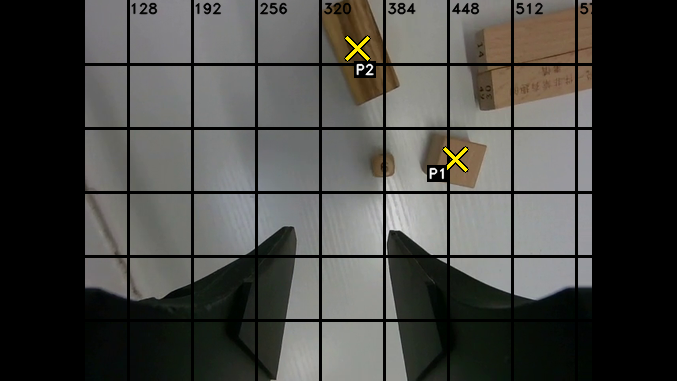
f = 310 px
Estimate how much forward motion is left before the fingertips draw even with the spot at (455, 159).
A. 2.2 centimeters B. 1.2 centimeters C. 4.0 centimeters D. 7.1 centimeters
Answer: D
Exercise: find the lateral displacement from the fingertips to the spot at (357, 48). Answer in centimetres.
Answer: 1.2 centimeters right.
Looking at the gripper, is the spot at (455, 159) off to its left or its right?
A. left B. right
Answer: B
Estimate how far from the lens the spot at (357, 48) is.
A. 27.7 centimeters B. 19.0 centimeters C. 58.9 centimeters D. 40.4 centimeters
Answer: B
